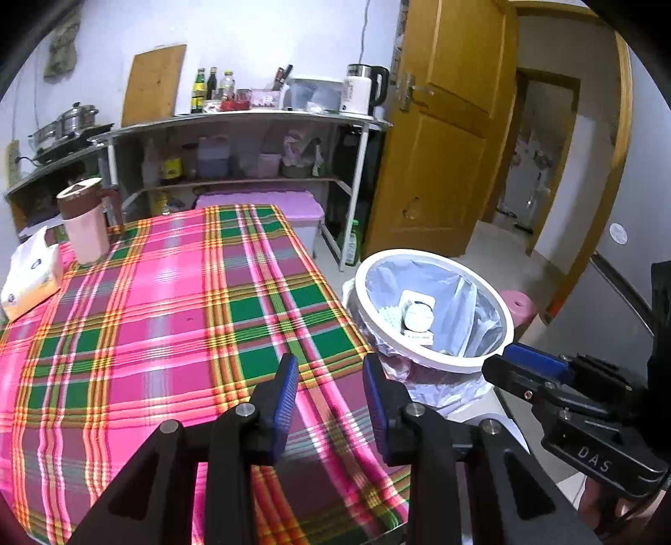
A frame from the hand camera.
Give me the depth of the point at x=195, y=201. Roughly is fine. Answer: ~112 cm
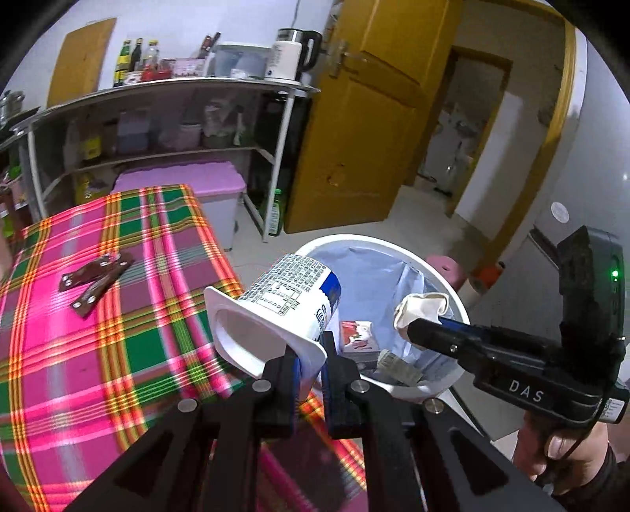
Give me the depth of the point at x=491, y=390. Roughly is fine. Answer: ~8 cm
